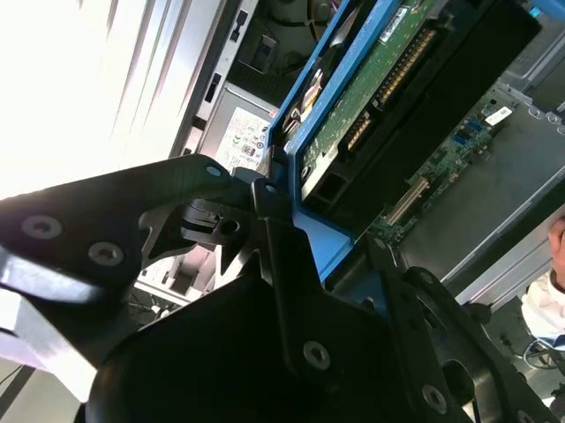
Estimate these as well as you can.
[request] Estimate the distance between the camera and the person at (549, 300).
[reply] 63.0 centimeters.
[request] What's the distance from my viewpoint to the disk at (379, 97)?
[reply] 11.2 centimeters.
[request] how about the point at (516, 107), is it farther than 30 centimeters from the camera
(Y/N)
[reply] Y.
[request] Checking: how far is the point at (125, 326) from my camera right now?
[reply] 6.8 centimeters.
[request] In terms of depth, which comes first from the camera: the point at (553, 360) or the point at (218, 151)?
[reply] The point at (218, 151).
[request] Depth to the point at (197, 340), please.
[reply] 6.5 centimeters.
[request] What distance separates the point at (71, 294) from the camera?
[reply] 6.5 centimeters.
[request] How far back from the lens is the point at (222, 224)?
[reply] 11.0 centimeters.
